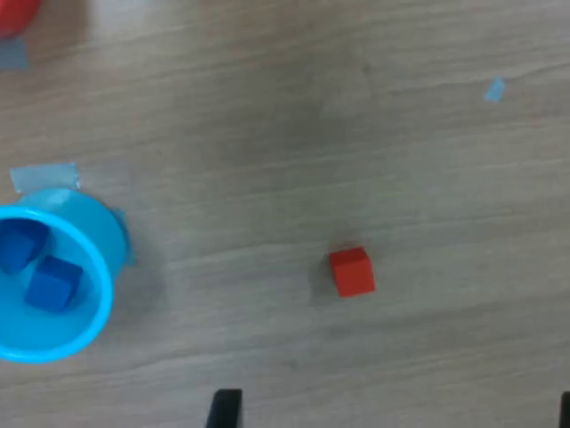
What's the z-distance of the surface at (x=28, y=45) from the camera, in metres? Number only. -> 0.345
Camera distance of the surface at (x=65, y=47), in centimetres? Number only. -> 34.7
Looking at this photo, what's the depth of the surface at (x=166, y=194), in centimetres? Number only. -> 37.9
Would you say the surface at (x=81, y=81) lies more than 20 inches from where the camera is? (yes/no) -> No
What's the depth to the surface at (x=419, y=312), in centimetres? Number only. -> 41.8
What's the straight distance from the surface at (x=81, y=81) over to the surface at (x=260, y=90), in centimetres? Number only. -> 11.5
